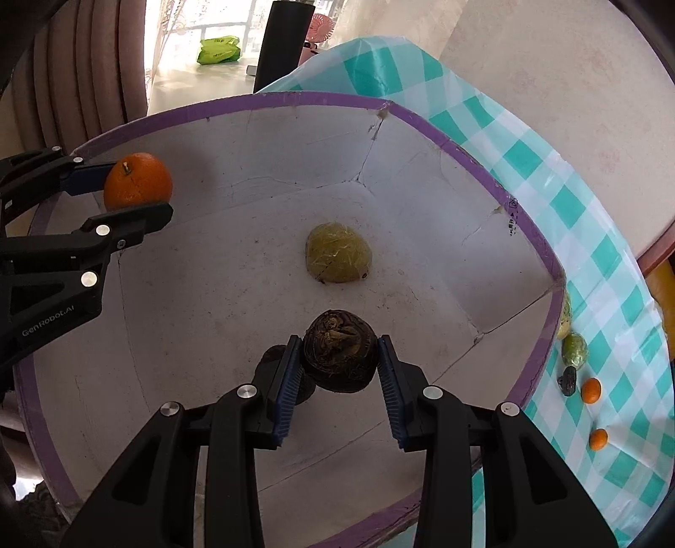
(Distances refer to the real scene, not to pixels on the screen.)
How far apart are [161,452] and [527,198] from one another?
1.602 ft

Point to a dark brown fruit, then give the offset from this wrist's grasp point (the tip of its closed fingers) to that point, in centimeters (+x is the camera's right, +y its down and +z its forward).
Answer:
(339, 361), offset (-0.1, -0.2, -2.3)

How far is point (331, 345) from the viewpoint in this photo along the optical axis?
4.27 inches

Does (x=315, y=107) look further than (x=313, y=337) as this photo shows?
Yes

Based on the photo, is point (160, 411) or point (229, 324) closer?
point (160, 411)

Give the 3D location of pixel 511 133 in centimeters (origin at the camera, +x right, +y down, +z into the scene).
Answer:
(30.5, -25.8, 32.9)

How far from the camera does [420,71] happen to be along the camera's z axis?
9.25 inches

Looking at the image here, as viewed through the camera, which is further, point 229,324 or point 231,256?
point 231,256

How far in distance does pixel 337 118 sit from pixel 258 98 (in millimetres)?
83

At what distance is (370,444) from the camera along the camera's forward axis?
164 millimetres

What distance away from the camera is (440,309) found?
0.242 meters

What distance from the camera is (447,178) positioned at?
225 mm

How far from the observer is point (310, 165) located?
0.260 meters

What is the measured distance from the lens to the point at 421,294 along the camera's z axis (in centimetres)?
24.7

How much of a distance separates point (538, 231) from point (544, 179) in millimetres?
262

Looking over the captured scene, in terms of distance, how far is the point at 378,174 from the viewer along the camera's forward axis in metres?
0.287

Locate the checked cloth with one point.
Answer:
(599, 261)

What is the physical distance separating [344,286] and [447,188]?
140 millimetres

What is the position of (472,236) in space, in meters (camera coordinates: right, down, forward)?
(0.128, -0.041, 0.224)

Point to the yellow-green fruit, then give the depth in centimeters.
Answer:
[337,253], 21.7 centimeters
